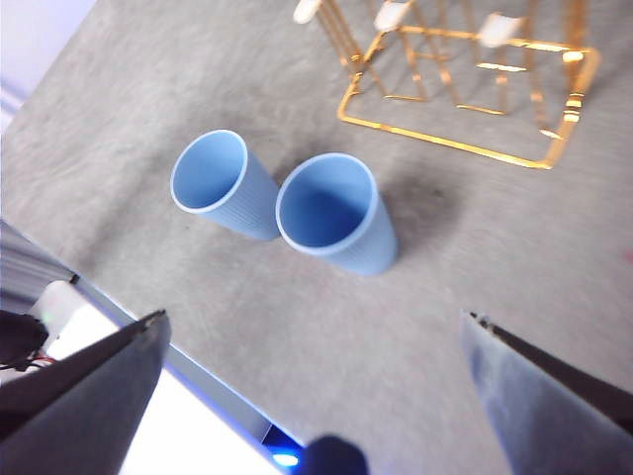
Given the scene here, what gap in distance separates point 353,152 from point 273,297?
0.568 ft

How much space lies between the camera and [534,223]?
1.225 feet

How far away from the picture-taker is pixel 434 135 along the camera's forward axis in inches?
17.37

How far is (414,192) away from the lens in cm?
42.8

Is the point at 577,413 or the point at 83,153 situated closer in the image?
the point at 577,413

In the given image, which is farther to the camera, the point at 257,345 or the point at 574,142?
the point at 257,345

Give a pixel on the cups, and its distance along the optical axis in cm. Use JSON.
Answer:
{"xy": [220, 182], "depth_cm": 46.1}

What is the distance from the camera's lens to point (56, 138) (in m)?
0.71

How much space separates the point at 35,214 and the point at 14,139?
0.660 ft

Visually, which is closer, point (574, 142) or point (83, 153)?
point (574, 142)

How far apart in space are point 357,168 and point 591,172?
7.71 inches

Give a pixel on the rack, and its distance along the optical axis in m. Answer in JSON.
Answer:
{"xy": [465, 80], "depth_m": 0.450}

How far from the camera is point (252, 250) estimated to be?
48.0 cm

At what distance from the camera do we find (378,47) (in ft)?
1.68

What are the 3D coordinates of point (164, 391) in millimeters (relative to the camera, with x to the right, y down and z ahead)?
(-164, 160, 461)

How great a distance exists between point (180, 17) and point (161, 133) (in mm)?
215

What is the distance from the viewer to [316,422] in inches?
15.22

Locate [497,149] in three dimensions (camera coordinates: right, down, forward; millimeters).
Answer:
(158, -79, 410)

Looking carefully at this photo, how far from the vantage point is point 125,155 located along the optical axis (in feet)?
2.05
